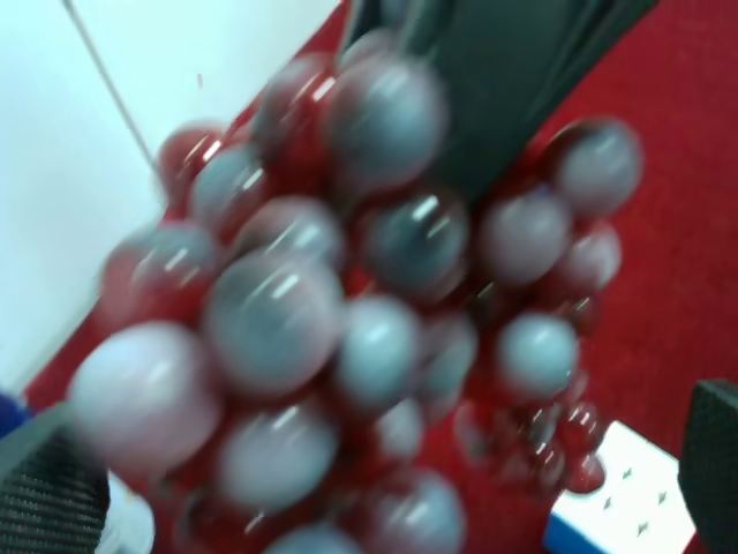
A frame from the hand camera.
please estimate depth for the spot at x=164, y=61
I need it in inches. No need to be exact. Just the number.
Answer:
20
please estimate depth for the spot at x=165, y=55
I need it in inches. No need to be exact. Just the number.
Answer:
20
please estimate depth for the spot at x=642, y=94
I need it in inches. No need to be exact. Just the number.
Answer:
21
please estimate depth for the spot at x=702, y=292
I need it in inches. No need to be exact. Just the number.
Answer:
17
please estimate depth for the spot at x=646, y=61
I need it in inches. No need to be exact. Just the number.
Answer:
22
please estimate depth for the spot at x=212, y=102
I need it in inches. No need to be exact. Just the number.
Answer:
22
